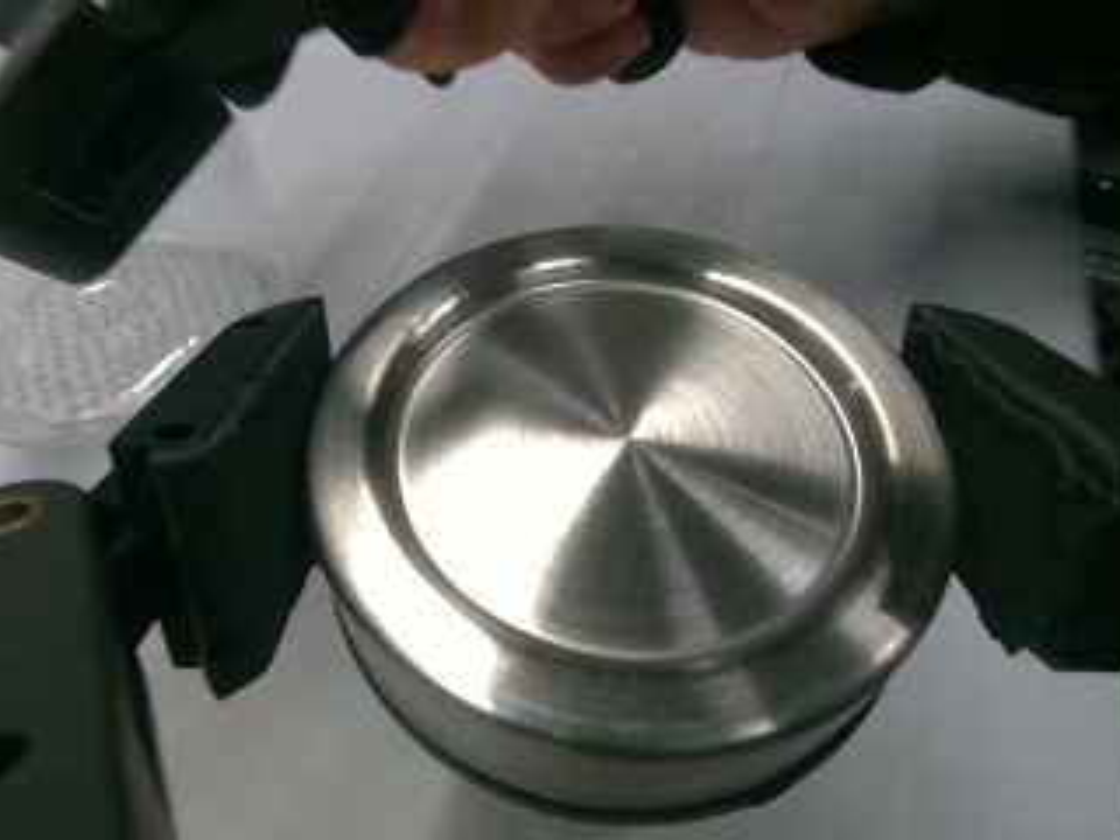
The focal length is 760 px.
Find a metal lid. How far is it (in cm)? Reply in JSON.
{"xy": [631, 491], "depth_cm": 7.8}
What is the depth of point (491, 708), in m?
0.065
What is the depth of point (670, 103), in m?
0.283
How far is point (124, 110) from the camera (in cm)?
9.6
